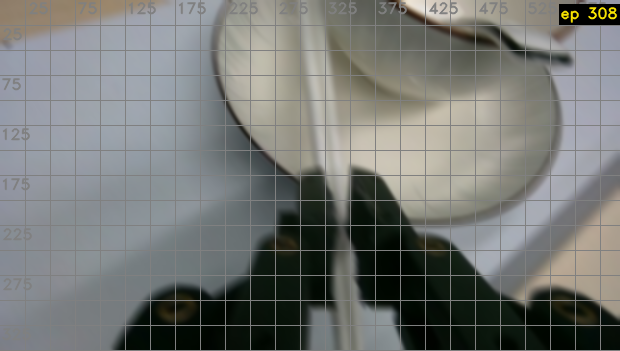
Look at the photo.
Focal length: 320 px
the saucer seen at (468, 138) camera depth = 176mm
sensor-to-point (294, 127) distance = 164mm
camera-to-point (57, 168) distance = 145mm
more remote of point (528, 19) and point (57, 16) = point (57, 16)
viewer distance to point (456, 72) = 126mm
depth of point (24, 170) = 142mm
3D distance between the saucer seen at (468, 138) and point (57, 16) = 248mm
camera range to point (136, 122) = 160mm
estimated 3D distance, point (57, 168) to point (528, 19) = 232mm
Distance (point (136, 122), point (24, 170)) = 51mm
